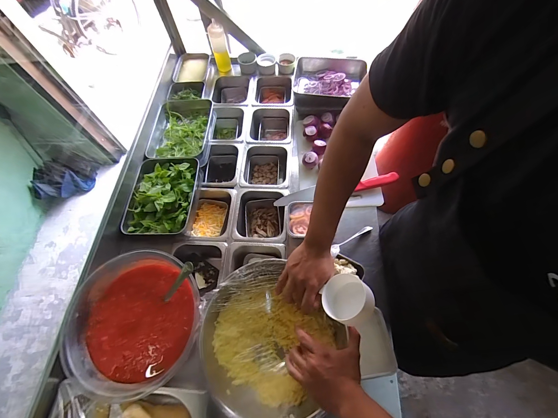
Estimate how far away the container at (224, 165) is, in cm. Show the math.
Endpoints: (222, 144), (222, 187)
Physical size ≈ 15.3 cm
Apparent size = 187 − 144 = 43 px
Focal length ≈ 250 px
Depth = focal length × physical size / apparent size = 250 × 15.3 / 43 = 89.0 cm
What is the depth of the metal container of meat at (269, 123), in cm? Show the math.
Endpoints: (250, 125), (291, 125)
Physical size ≈ 15.6 cm
Apparent size = 291 − 250 = 41 px
Depth = focal length × physical size / apparent size = 250 × 15.6 / 41 = 95.1 cm
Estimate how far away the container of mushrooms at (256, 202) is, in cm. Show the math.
Endpoints: (233, 215), (284, 215)
Physical size ≈ 16.0 cm
Apparent size = 284 − 233 = 51 px
Depth = focal length × physical size / apparent size = 250 × 16.0 / 51 = 78.4 cm
